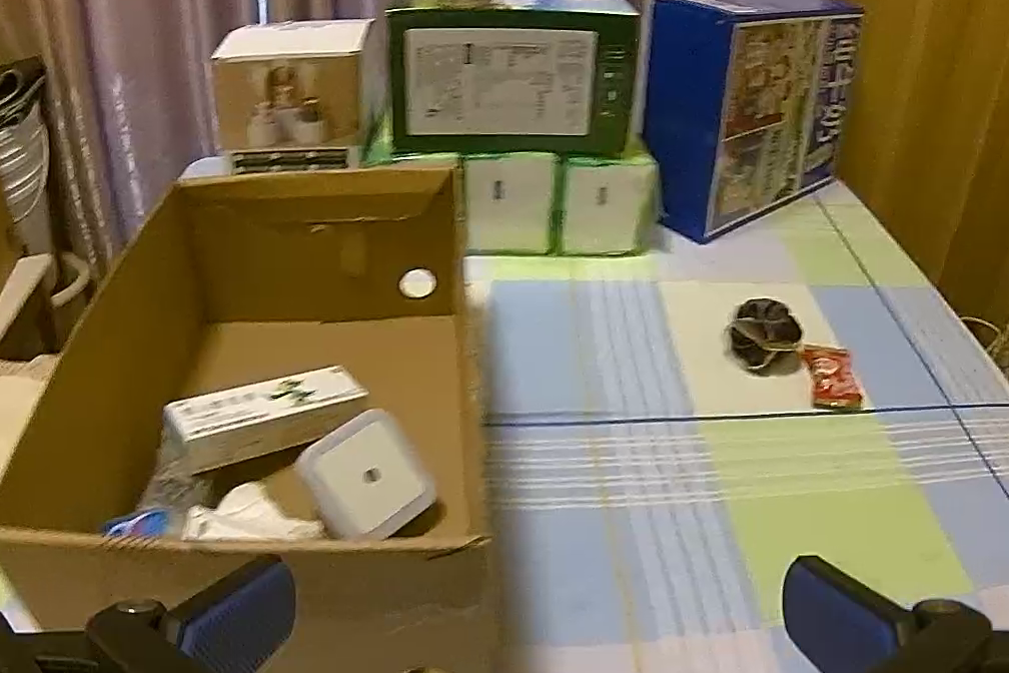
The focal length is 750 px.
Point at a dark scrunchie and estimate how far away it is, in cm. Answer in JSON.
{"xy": [764, 334], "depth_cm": 55.9}
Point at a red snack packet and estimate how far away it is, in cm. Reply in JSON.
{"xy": [832, 377], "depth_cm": 55.9}
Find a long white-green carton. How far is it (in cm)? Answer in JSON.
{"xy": [266, 415], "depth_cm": 44.2}
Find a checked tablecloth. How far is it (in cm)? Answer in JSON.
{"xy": [642, 507], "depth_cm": 46.5}
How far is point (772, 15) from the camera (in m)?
0.621
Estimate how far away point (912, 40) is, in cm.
81.3
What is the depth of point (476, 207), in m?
0.657
